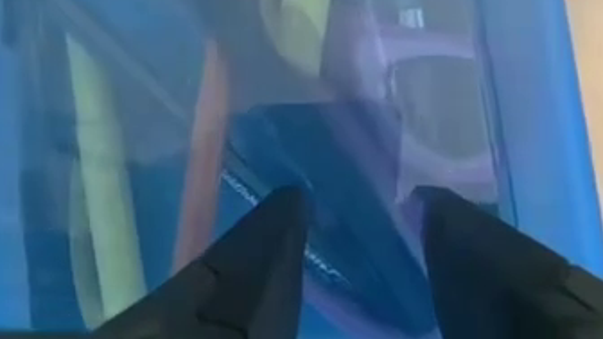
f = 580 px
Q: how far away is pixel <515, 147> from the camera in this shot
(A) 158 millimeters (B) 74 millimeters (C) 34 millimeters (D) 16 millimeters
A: (A)
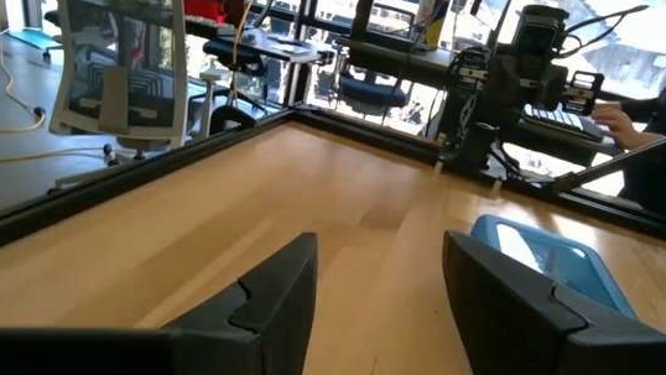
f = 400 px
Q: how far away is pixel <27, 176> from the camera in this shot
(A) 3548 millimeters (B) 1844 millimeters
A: (B)
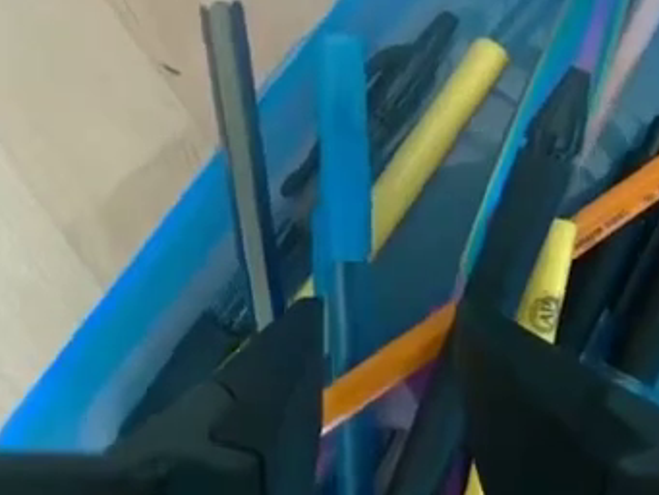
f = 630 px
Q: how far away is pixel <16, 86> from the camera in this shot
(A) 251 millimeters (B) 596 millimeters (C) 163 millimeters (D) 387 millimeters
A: (C)
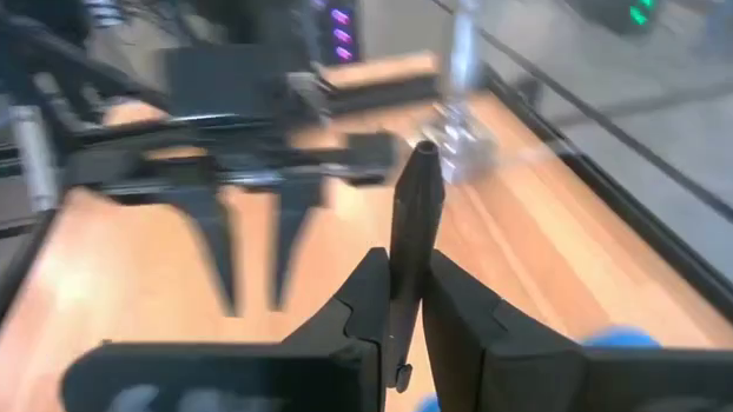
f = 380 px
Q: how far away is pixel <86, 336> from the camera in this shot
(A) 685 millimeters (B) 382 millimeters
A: (B)
